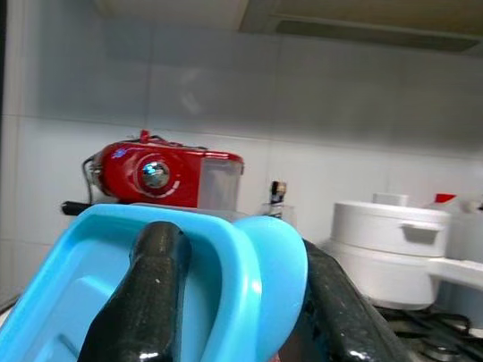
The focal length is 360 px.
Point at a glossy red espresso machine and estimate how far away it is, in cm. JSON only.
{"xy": [148, 169], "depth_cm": 58.2}
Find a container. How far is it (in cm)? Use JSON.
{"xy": [245, 286], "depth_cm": 7.4}
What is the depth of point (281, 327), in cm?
7.1
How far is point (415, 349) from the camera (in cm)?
50.4
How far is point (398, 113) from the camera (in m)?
0.851
